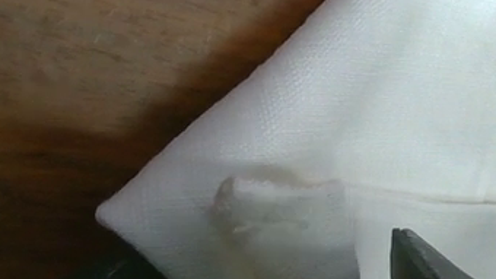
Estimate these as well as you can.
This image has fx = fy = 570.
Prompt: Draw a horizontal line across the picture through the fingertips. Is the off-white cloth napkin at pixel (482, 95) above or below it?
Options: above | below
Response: above

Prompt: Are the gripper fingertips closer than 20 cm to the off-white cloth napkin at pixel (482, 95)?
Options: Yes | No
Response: Yes

